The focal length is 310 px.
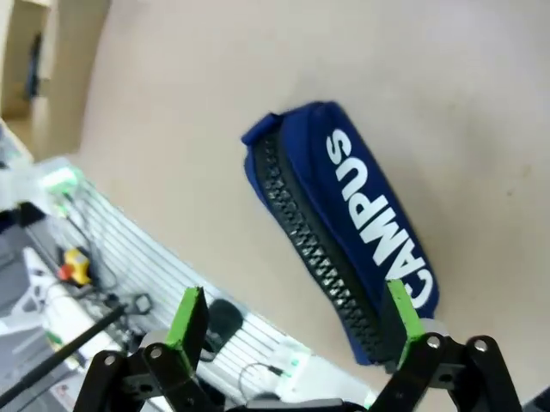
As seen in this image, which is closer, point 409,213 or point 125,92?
point 409,213

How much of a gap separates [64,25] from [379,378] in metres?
0.548

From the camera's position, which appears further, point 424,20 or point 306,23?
point 306,23

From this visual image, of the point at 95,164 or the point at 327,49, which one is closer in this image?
the point at 327,49

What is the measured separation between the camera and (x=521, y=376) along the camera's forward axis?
22.7 cm

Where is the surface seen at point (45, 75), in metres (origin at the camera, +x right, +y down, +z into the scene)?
(-0.279, -0.167, 0.281)

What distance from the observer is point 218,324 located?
1.762ft

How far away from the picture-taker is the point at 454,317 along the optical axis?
245 mm

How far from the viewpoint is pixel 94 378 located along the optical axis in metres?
0.078

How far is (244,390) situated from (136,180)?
568 millimetres

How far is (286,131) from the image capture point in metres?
0.188

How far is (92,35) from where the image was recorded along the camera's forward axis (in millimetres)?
306

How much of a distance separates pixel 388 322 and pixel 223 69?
25.0 centimetres

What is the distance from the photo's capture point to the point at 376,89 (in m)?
0.218

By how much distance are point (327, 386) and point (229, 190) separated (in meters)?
0.350

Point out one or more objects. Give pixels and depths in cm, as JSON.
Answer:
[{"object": "pouch", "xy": [344, 215], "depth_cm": 20.5}]

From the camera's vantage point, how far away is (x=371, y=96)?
0.221 metres

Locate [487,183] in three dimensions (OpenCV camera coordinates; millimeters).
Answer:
(162, -22, 201)
